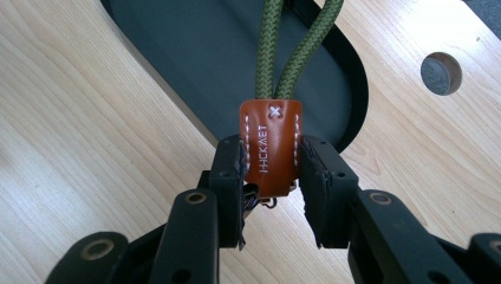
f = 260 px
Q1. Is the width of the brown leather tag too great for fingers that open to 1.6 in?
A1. no

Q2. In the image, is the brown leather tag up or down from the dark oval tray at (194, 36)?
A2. down

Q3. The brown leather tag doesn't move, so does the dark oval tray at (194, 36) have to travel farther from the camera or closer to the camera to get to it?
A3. closer

